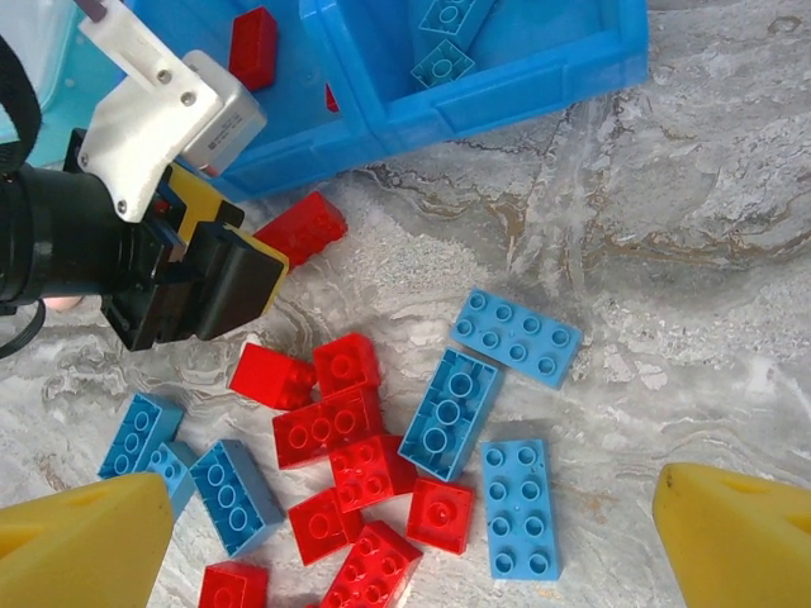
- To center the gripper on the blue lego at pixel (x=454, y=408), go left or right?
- Right!
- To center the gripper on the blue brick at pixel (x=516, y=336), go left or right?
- Right!
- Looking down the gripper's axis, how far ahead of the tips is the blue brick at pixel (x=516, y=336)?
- 16.0 centimetres or so.
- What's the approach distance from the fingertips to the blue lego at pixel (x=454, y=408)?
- 15.2 centimetres in the pointing direction.
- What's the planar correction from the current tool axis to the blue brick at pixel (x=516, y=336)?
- You'd move 5.7 centimetres right and 5.5 centimetres down.
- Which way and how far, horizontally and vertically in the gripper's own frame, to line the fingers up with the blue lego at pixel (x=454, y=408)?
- It's 2.5 centimetres right and 9.6 centimetres down in the gripper's frame.
